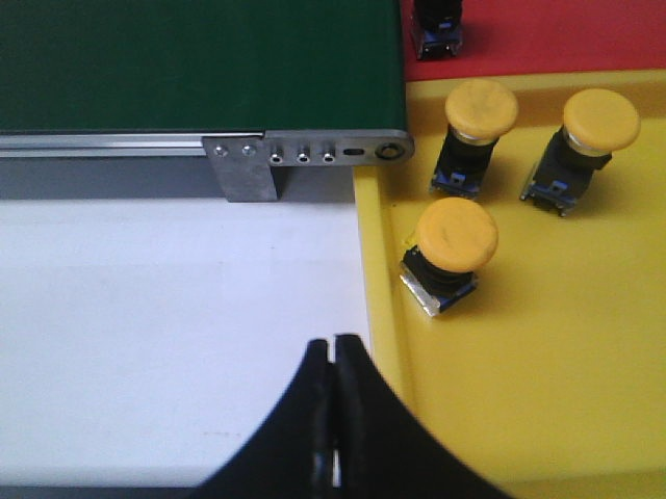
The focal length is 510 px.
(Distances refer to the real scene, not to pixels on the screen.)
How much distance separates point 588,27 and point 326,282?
0.919 feet

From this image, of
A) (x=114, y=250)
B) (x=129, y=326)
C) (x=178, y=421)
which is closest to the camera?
(x=178, y=421)

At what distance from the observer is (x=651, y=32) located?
1.261ft

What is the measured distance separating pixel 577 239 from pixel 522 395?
0.10 m

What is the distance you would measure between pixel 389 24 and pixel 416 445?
27.9cm

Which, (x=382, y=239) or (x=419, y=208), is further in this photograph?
(x=419, y=208)

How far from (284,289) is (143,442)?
11.1cm

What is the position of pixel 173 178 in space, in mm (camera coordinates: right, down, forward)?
(-105, -40, 345)

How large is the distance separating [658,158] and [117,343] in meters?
0.36

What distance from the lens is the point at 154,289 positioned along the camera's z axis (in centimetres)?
31.1

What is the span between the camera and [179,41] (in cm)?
30.1

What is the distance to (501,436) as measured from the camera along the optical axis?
10.63 inches

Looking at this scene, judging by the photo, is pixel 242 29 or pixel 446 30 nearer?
pixel 242 29

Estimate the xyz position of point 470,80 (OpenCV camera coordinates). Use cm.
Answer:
(7.5, -8.4, 27.4)

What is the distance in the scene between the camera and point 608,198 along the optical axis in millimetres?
328

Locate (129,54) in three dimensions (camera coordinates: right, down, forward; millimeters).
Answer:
(-115, -105, 297)

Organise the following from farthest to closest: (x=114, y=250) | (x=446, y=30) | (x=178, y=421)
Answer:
(x=446, y=30) > (x=114, y=250) > (x=178, y=421)

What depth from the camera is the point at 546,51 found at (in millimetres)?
378

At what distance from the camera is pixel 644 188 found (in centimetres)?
33.0

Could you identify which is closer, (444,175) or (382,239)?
(382,239)

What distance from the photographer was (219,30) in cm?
30.4

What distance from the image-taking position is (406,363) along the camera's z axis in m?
0.28

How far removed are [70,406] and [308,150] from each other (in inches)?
7.55
